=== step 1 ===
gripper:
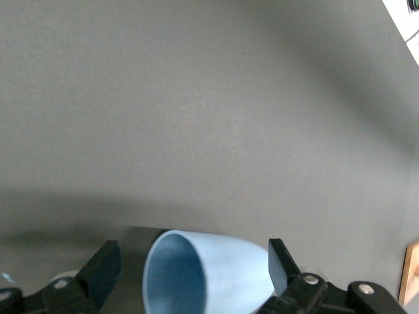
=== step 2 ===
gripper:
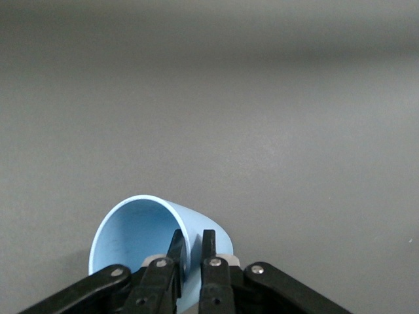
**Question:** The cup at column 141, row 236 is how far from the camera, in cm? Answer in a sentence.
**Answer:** Relative to the camera, the cup at column 141, row 236 sits at a depth of 19.9cm.

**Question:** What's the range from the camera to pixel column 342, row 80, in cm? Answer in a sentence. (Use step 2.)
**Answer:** Looking through the camera, pixel column 342, row 80 is about 42.6cm away.

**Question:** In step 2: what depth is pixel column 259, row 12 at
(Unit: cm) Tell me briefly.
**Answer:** The camera depth at pixel column 259, row 12 is 41.5cm.

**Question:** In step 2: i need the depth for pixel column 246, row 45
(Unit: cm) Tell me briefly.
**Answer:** Pixel column 246, row 45 lies at roughly 37.9cm from the camera.

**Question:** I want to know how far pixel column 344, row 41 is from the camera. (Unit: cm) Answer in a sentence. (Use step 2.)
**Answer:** In camera coordinates, pixel column 344, row 41 has a depth of 46.7cm.

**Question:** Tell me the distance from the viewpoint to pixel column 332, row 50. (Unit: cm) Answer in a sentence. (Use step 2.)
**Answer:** Pixel column 332, row 50 has a depth from the camera of 44.5cm.

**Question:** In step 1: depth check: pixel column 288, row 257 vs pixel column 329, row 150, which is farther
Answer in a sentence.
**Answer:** In terms of distance to the camera, between pixel column 288, row 257 and pixel column 329, row 150 the larger belongs to pixel column 329, row 150.

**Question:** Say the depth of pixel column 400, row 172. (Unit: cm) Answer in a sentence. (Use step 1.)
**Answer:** From where the picture was taken, pixel column 400, row 172 is about 57.6cm away.

